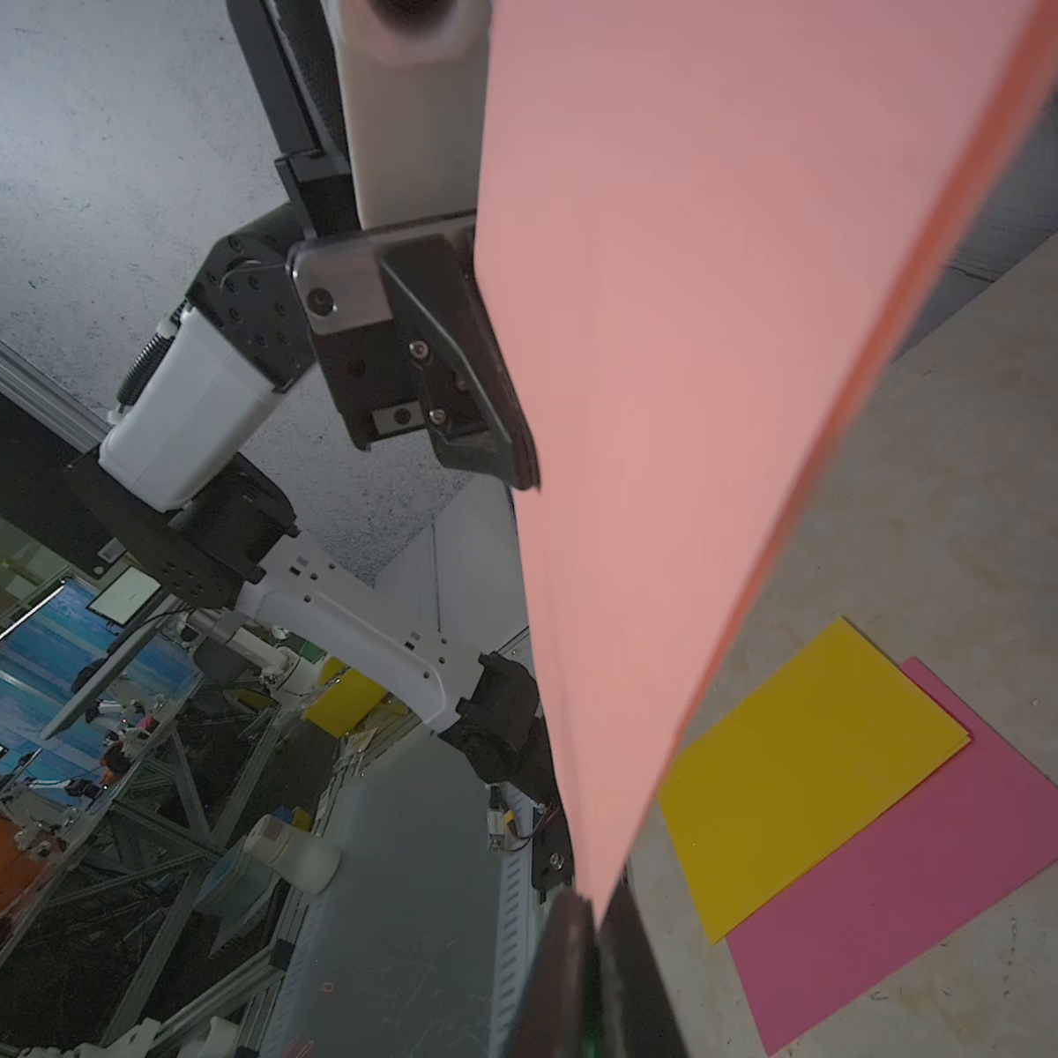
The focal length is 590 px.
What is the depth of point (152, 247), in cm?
61.2
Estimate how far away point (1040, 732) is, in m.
0.336
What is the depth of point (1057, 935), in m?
0.279
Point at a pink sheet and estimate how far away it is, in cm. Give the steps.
Pixel: (986, 824)
Endpoints: (753, 1015), (1004, 741)
Size in the image = √((1004 − 753)² + (1015 − 741)²) = 372 px
Physical size ≈ 20.8 cm
Depth = focal length × physical size / size in the image = 590 × 20.8 / 372 = 33.0 cm
